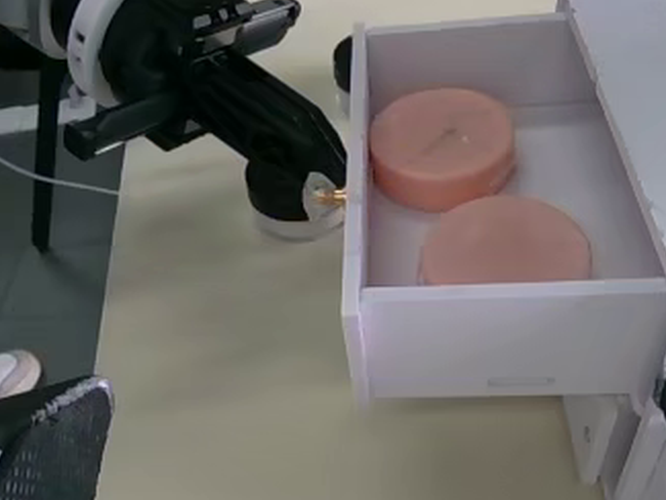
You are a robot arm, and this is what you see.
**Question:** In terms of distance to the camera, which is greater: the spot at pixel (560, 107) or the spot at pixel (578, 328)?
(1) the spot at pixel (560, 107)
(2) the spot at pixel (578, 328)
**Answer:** 1

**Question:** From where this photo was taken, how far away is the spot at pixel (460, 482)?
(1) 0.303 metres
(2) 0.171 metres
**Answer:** 1

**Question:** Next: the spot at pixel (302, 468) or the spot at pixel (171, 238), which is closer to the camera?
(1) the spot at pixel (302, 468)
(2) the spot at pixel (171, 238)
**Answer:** 1

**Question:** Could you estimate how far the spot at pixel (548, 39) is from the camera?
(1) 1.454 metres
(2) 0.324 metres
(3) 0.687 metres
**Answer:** 2

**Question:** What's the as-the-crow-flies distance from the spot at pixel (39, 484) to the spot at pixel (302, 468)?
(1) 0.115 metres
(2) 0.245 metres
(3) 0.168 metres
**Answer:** 2

